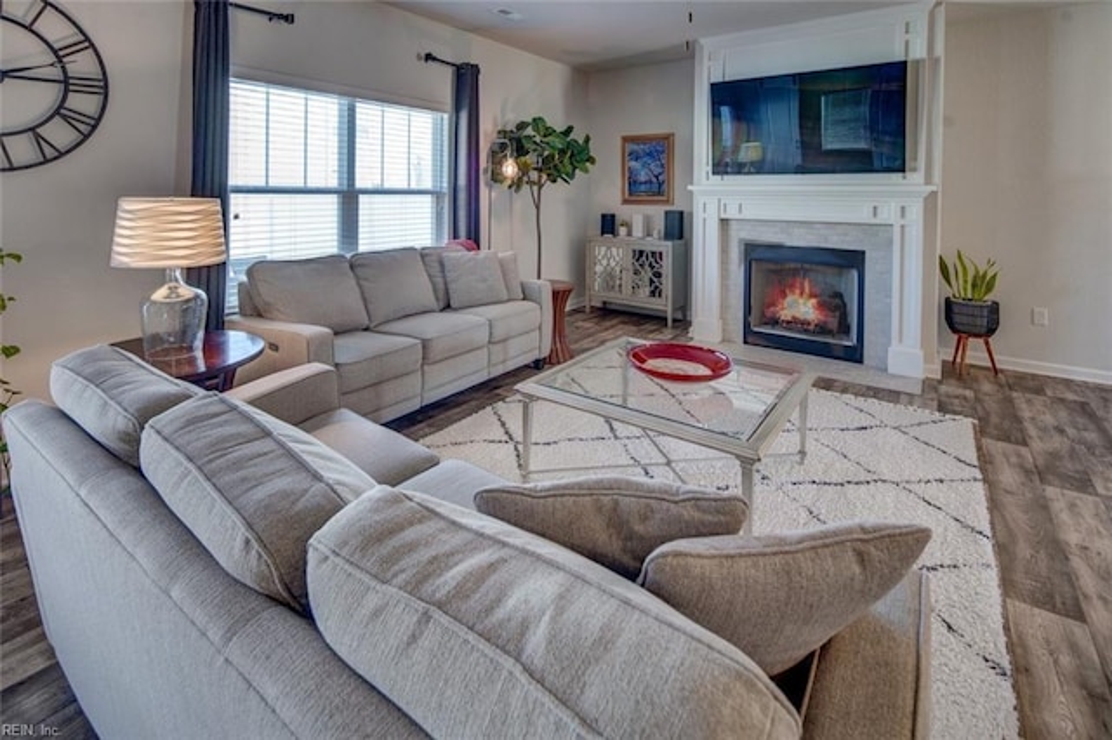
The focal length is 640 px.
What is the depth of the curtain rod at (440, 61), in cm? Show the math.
Opposite edges: (421, 55), (459, 65)
Real size ≈ 29.6 cm
Size in pixels = √((459 − 421)² + (65 − 55)²) = 39 px
Distance from the camera = focal length × real size / size in pixels = 640 × 29.6 / 39 = 485.7 cm
